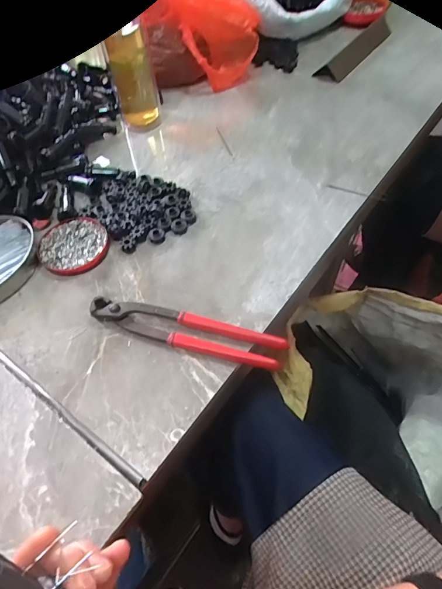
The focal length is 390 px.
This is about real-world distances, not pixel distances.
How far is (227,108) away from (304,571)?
628mm

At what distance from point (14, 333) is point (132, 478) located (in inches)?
7.90

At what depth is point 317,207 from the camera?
49.3cm

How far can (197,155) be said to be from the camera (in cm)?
56.6

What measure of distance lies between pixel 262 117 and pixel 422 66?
309 millimetres

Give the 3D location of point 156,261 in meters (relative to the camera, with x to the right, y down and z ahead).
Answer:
(-0.076, -0.039, 0.461)

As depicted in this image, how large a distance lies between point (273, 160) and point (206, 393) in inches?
13.48

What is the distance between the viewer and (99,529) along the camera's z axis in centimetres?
30.8

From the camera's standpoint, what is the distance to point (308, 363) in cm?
60.0

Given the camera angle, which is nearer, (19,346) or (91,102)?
(19,346)

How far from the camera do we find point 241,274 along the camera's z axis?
17.47 inches

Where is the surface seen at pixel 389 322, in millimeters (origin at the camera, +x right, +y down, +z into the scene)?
(271, 46, 634)

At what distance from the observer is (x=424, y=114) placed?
598 mm

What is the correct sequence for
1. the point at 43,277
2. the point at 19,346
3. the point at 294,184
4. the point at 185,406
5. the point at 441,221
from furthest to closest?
the point at 441,221
the point at 294,184
the point at 43,277
the point at 19,346
the point at 185,406

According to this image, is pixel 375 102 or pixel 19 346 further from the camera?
pixel 375 102

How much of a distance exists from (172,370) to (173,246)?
0.16 metres

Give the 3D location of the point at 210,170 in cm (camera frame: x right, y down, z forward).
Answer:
(-1.5, -17.2, 54.6)

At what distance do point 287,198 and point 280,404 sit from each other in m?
0.28

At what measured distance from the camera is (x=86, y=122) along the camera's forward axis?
584 mm

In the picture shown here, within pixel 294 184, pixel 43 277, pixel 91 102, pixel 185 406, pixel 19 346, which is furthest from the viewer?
pixel 91 102

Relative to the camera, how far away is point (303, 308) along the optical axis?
24.02 inches

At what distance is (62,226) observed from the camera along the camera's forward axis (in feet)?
1.59
